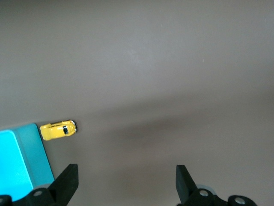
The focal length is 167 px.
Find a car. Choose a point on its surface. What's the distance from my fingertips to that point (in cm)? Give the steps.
Where the fingertips would meet: pixel (128, 167), depth ≈ 16.4 cm
Car: pixel (58, 130), depth ≈ 48.9 cm
Forward = object depth - fingertip depth = 48.9 - 16.4 = 32.5 cm
Right of the fingertips ≈ -22.6 cm
Down from the fingertips ≈ 1.3 cm
Straight-line distance = sqrt(forward^2 + right^2 + down^2) = sqrt(32.5^2 + (-22.6)^2 + 1.3^2) = 39.6 cm
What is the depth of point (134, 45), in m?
0.47
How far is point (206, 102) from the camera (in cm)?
49.2
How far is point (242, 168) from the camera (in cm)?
52.5
